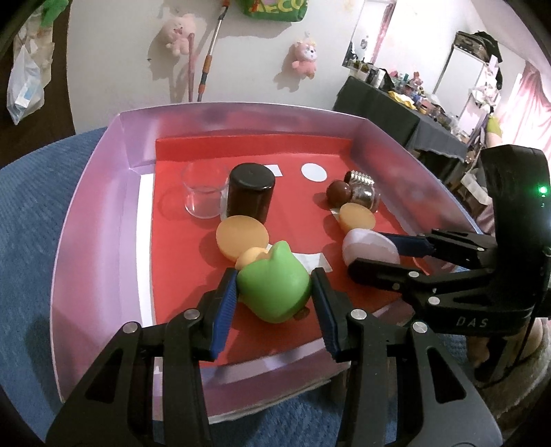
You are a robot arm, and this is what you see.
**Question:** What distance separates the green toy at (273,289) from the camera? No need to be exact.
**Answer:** roughly 0.10m

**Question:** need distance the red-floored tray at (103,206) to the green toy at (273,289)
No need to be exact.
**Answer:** roughly 0.14m

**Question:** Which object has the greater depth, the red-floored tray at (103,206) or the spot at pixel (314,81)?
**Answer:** the spot at pixel (314,81)

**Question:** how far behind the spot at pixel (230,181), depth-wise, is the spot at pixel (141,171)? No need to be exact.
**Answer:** roughly 0.04m

